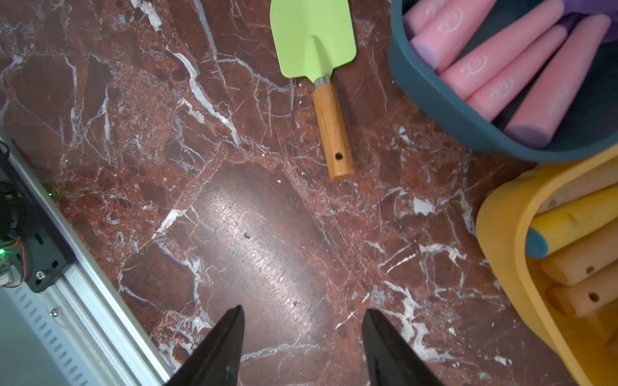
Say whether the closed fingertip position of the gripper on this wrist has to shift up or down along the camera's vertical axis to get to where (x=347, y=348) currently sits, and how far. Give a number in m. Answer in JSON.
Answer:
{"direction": "down", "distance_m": 0.102}

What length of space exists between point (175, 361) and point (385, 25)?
1.343ft

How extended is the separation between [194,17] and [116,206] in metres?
0.216

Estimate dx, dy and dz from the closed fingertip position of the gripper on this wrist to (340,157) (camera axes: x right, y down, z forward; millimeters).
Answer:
(32, -80, 90)

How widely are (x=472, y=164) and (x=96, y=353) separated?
47.2 centimetres

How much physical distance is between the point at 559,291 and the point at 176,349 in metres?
0.378

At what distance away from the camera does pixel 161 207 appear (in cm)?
24.8

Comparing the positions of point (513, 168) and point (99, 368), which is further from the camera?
point (99, 368)

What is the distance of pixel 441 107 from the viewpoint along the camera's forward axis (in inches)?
6.31

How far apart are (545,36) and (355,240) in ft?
0.693

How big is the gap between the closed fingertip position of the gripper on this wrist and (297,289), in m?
0.145

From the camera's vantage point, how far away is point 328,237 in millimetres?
223

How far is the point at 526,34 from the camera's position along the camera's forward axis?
6.29 inches

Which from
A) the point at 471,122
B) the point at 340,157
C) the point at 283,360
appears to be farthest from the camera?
the point at 283,360

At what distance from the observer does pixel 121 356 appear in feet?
0.887

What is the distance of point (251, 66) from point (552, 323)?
302 millimetres

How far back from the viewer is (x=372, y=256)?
0.715ft

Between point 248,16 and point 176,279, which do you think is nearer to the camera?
point 248,16

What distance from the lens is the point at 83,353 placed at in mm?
275

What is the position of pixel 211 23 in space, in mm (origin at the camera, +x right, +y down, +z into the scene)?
(-93, -164, 224)

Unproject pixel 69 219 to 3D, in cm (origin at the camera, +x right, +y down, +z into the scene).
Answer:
(-28.7, 3.0, 26.8)

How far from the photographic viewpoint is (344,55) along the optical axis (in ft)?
0.664

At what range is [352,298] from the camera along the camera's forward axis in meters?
0.225

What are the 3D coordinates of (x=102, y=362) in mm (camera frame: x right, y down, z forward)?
(-251, 198, 273)

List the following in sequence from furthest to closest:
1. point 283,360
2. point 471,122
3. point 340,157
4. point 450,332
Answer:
1. point 283,360
2. point 450,332
3. point 340,157
4. point 471,122

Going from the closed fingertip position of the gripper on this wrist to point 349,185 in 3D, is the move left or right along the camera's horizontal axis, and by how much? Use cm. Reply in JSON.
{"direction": "right", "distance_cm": 4.7}

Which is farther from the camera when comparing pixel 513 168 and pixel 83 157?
pixel 83 157
